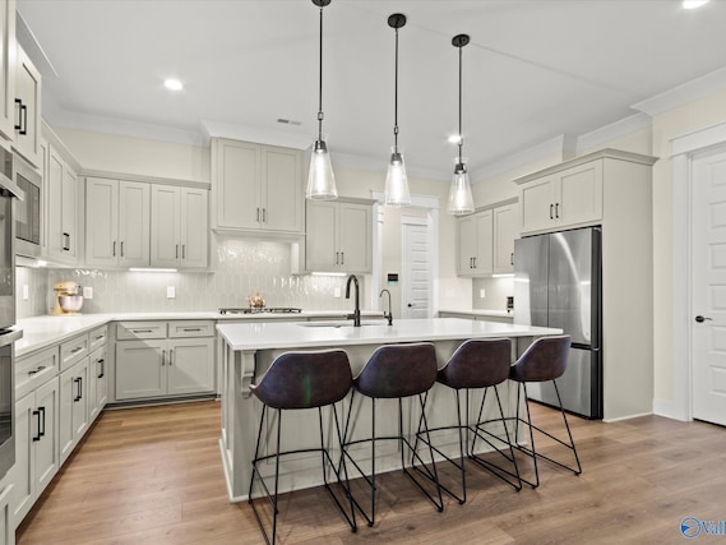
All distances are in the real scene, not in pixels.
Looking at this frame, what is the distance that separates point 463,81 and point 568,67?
0.80 meters

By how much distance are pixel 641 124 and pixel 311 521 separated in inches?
181

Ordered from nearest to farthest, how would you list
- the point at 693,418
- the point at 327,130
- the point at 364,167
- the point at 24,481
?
the point at 24,481, the point at 693,418, the point at 327,130, the point at 364,167

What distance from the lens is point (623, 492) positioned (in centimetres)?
248

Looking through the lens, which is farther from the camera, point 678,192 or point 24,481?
point 678,192

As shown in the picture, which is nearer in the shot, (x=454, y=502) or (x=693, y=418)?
(x=454, y=502)

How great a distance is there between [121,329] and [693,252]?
17.3 feet

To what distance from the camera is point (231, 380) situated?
246 cm

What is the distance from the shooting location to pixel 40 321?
11.2 feet

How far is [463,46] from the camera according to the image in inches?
122

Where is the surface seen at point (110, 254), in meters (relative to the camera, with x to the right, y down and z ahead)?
(-2.56, -0.18, 4.22)

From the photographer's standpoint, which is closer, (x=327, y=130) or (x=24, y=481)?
(x=24, y=481)

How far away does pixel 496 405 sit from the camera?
10.3 ft

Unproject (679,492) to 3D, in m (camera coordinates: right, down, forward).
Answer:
(1.81, 1.26, 2.50)

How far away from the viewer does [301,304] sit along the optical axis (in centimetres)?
533

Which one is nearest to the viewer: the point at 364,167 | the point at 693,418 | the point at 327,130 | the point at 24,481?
the point at 24,481

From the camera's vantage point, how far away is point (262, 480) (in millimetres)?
2346

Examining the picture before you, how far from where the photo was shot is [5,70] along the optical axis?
4.80 ft

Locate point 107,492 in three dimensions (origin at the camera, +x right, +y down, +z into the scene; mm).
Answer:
(-1451, 1247, 2365)

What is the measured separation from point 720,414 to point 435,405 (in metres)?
2.65

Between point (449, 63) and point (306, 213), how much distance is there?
7.76 feet

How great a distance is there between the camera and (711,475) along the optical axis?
272cm

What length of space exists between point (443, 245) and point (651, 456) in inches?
149
